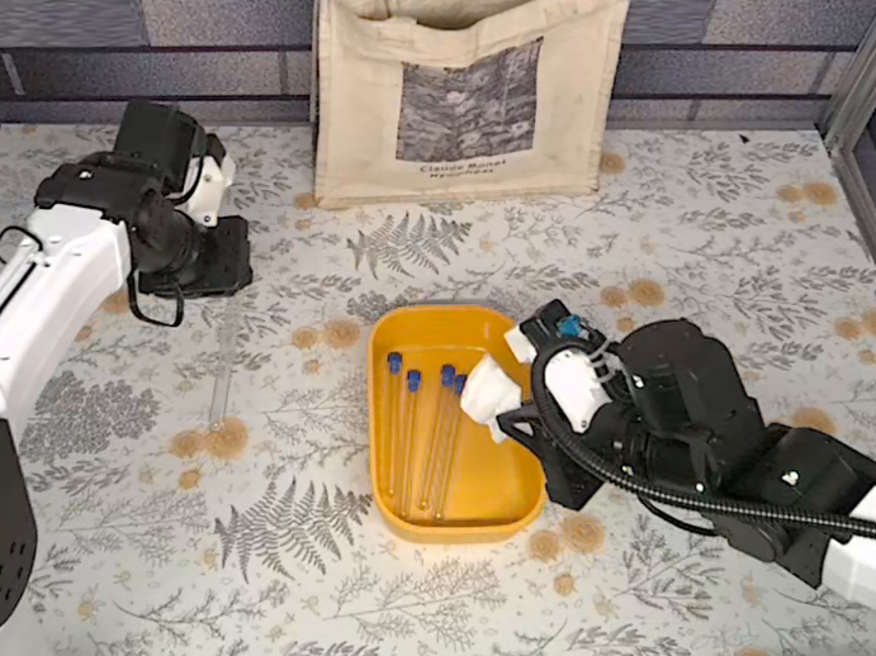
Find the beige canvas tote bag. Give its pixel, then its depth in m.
(450, 60), 0.949 m
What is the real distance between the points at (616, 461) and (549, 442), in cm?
4.8
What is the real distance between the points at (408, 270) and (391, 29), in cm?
30.2
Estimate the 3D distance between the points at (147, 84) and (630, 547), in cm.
80.9
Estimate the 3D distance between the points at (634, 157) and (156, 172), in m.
0.726
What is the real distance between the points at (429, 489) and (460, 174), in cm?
39.1
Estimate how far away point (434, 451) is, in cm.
93.3
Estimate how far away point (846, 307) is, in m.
1.058
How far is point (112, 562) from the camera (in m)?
0.873
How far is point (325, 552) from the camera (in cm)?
88.0
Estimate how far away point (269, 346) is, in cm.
102.4
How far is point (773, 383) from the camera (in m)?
0.998
